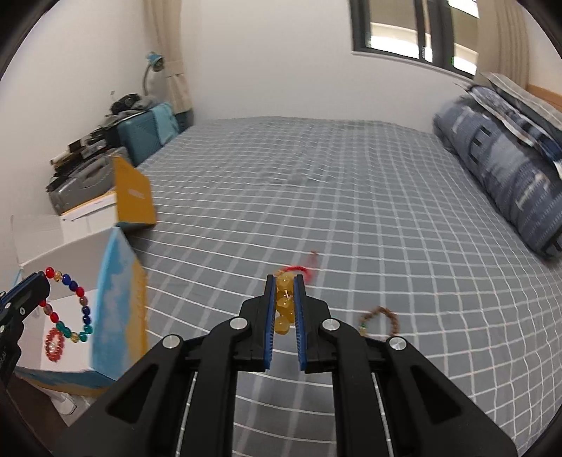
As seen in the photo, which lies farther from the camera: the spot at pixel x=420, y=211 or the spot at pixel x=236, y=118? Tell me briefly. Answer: The spot at pixel x=236, y=118 sits farther back.
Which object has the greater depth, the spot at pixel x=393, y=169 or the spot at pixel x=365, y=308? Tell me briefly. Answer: Looks like the spot at pixel x=393, y=169.
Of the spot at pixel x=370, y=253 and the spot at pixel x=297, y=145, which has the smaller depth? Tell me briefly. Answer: The spot at pixel x=370, y=253, it seems.
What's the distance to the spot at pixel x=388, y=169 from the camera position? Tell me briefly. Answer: 68.0 cm, roughly.
